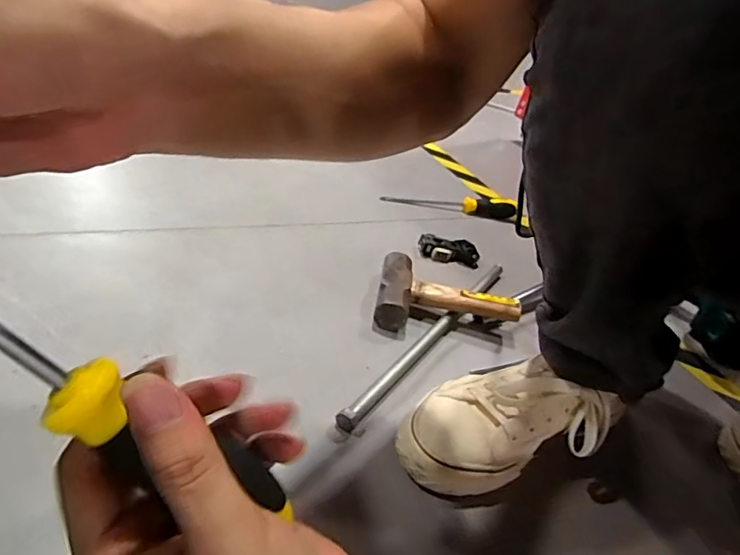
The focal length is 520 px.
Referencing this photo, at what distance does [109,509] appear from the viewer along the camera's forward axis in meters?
0.172

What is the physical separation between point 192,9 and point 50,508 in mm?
322

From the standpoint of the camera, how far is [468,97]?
1.128 ft

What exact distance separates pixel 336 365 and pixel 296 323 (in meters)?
0.069

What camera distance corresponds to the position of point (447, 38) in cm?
30.5

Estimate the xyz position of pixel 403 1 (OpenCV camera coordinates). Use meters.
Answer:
(0.019, -0.159, 0.300)

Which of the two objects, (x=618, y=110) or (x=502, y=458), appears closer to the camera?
(x=618, y=110)

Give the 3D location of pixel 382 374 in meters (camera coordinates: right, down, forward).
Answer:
(0.013, 0.097, 0.518)

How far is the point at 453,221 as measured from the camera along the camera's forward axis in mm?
856

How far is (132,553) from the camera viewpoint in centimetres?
16.4

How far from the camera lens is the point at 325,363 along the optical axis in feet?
1.688

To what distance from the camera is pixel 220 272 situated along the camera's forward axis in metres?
0.601

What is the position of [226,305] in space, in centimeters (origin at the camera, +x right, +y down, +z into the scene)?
(-15.1, 2.9, 54.7)

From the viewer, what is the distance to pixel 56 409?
0.502ft

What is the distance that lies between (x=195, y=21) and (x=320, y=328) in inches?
15.94

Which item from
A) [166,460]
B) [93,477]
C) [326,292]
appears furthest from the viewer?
[326,292]

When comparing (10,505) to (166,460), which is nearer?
(166,460)

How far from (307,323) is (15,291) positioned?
27.4 cm

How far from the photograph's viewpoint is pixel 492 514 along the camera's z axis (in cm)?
42.5

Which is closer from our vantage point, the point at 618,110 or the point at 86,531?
the point at 86,531

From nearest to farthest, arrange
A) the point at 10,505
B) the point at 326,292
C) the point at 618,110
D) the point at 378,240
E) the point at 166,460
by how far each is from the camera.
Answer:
the point at 166,460, the point at 618,110, the point at 10,505, the point at 326,292, the point at 378,240

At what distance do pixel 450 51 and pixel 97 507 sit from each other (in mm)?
287

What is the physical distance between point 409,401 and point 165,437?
376 mm
